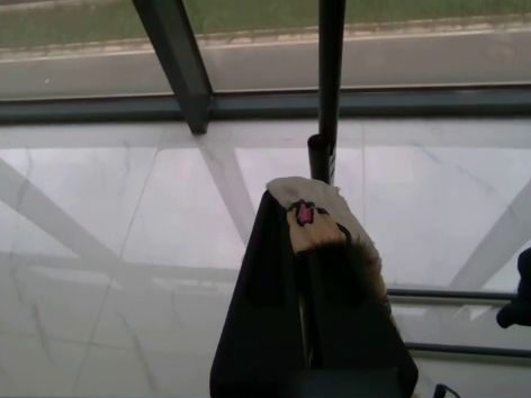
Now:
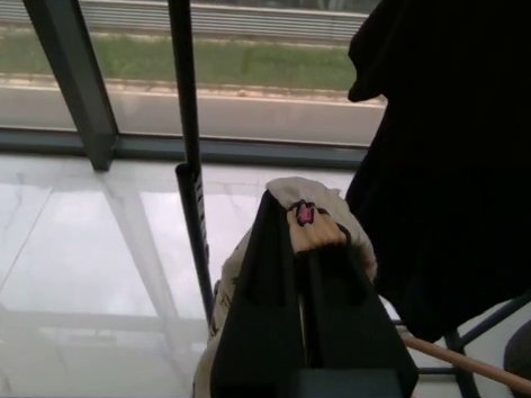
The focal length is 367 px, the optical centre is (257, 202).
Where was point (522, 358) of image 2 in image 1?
out of view
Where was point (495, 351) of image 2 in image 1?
out of view
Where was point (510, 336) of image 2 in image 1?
out of view
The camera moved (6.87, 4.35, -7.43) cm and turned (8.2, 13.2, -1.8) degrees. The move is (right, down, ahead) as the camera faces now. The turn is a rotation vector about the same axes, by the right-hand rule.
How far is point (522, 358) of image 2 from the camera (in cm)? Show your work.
In image 1: out of view, so can't triangulate
Estimated depth ≈ 106.8 cm
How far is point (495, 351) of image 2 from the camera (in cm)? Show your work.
In image 1: out of view, so can't triangulate
Estimated depth ≈ 116.0 cm
